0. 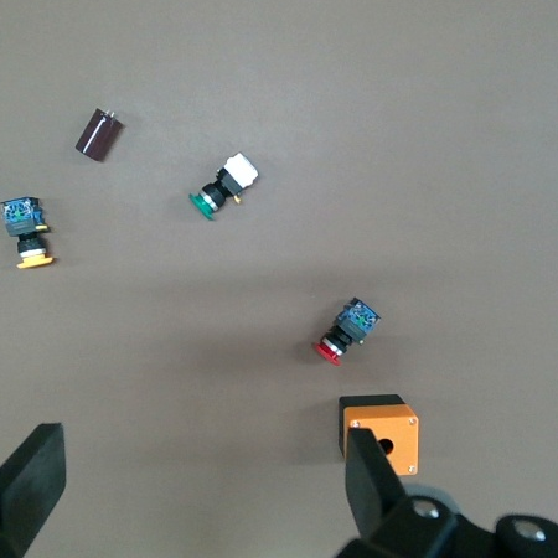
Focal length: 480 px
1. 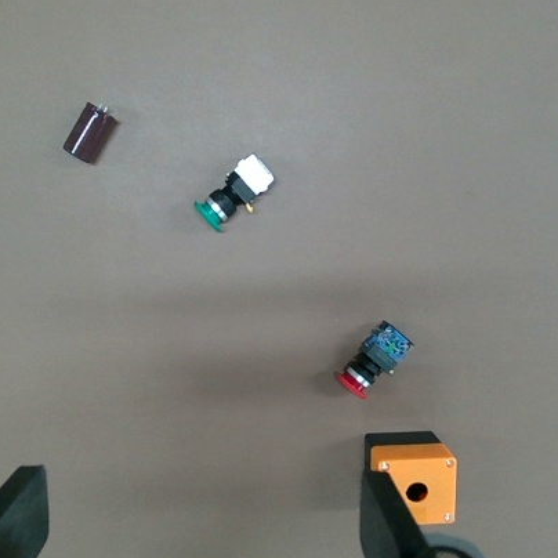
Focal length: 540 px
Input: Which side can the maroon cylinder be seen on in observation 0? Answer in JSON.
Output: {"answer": "left"}
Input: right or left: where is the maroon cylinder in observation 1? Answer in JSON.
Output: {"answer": "left"}
